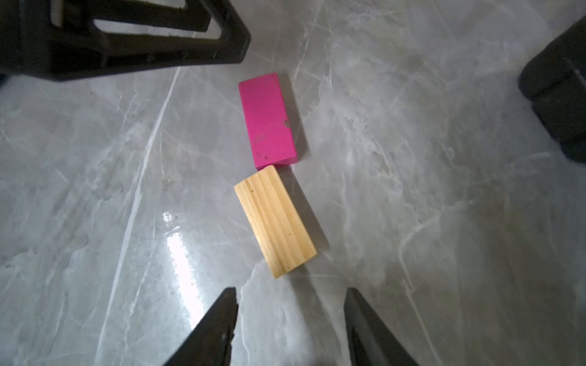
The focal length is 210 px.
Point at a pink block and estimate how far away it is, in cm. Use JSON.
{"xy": [263, 104], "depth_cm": 14.0}
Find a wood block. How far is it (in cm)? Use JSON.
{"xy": [287, 248], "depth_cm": 12.3}
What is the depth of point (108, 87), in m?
0.17
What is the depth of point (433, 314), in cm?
12.4
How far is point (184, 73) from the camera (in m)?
0.17
